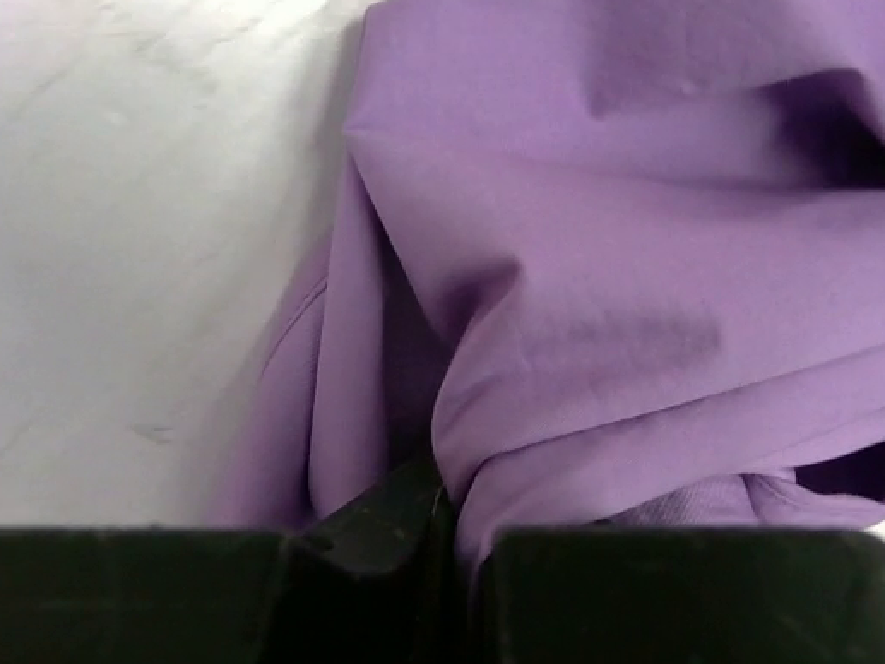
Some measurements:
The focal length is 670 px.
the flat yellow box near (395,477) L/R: not visible
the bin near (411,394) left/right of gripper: not in view
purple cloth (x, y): (694,272)
